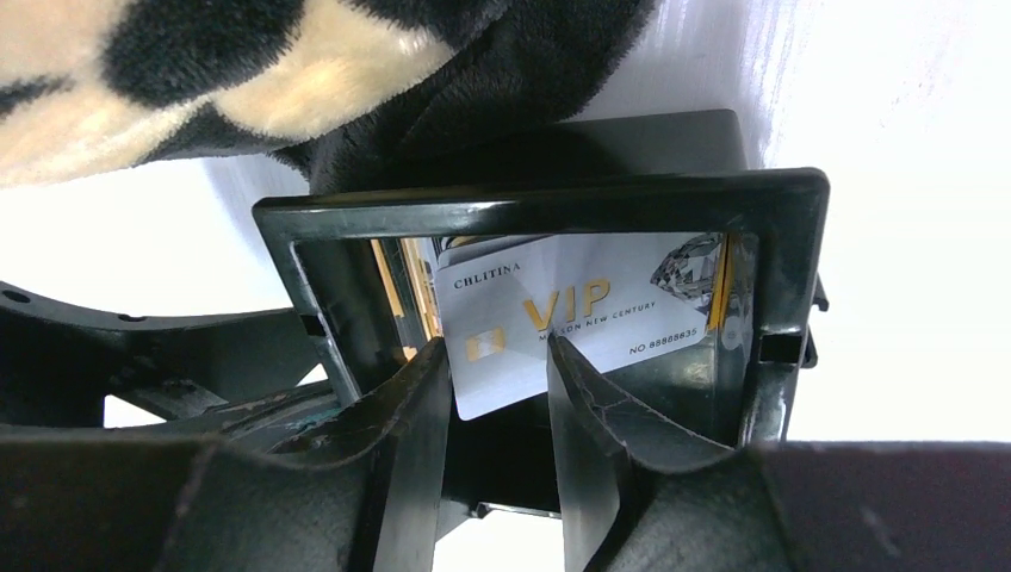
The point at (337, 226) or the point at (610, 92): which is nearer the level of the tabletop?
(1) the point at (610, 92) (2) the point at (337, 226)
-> (1)
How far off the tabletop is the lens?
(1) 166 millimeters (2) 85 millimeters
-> (1)
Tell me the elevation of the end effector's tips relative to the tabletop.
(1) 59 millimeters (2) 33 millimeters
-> (1)
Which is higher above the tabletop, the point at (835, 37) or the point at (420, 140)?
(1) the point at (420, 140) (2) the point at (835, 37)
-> (1)
